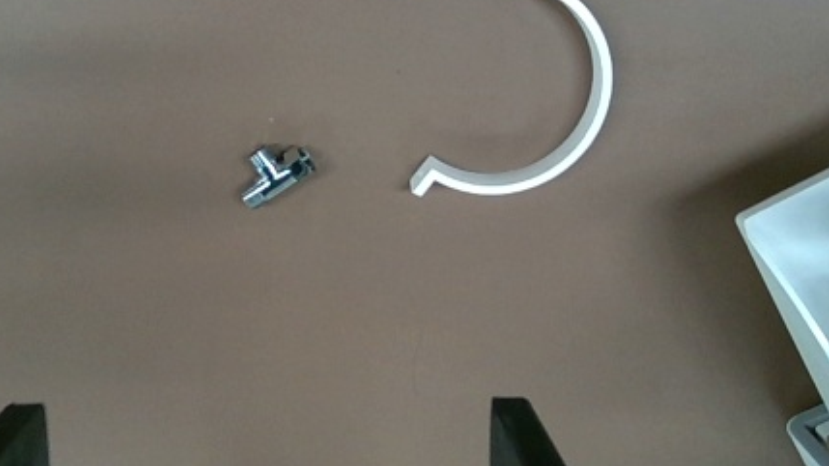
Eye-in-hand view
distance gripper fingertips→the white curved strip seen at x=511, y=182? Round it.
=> 41 cm.
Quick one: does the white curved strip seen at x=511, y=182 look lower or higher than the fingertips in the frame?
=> Higher.
